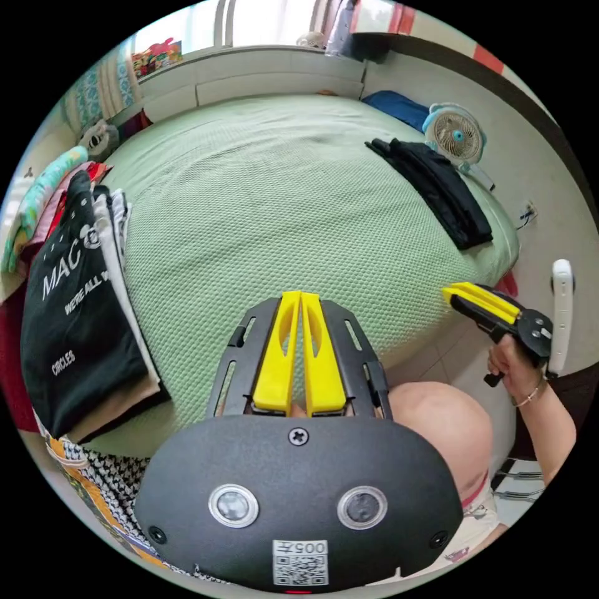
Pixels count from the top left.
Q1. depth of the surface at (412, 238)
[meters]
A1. ~0.288 meters

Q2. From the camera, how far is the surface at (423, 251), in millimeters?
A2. ~280 millimeters

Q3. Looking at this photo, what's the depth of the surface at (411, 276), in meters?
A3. ~0.261 meters

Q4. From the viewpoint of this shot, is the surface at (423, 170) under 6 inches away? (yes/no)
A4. No

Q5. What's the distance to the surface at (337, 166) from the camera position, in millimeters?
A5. ~332 millimeters

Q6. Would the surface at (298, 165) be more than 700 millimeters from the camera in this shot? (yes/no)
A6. No

